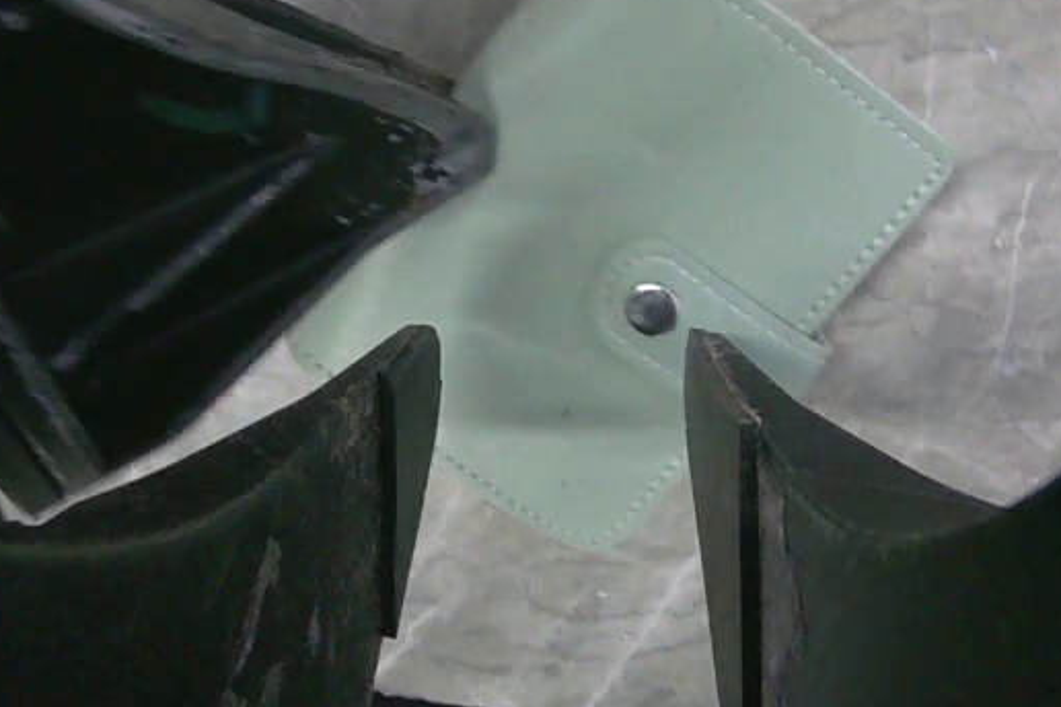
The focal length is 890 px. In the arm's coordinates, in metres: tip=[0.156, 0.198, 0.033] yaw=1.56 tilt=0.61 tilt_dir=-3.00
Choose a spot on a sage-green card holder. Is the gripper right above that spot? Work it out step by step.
Sage-green card holder: pixel (714, 177)
Spot straight below the gripper: (579, 302)
Offset right in the picture ~ 0.025 m
Offset up in the picture ~ 0.025 m
Picture right, in the arm's axes = (cos(yaw), sin(yaw)) = (cos(1.56), sin(1.56)) = (0.011, 1.000)
Picture up, in the arm's axes = (-sin(yaw), cos(yaw)) = (-1.000, 0.011)
Move = offset right * picture right + offset up * picture up = 0.025 * (0.011, 1.000) + 0.025 * (-1.000, 0.011) = (-0.025, 0.025) m
New position = tip + move = (0.156, 0.198) + (-0.025, 0.025) = (0.131, 0.223) m
Length of the move = sqrt((-0.025)**2 + 0.025**2) = 0.035 m
Lined up (within 0.02 m)? 0.035 >= 0.02, so no
